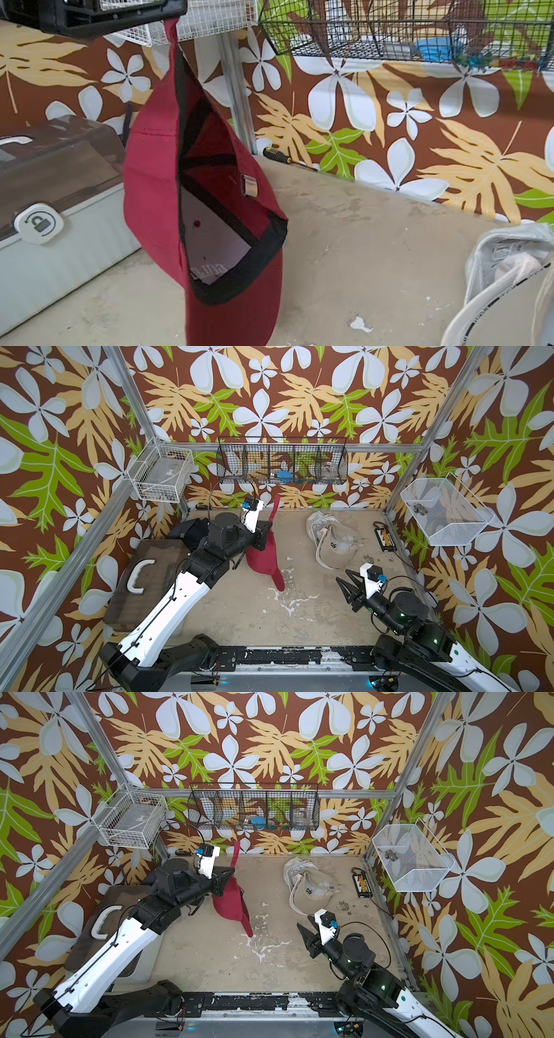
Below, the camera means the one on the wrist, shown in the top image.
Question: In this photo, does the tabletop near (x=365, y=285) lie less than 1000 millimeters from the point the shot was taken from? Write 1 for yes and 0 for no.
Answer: 1

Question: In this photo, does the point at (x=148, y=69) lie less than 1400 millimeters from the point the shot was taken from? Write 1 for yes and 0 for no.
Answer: 1

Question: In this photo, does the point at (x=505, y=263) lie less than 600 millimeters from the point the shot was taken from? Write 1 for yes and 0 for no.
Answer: 1

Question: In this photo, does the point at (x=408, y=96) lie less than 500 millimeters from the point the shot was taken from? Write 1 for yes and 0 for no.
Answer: 0

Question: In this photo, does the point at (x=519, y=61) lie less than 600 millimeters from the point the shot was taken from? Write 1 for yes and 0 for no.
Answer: 1

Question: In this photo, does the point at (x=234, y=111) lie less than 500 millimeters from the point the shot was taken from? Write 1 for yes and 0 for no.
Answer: 0

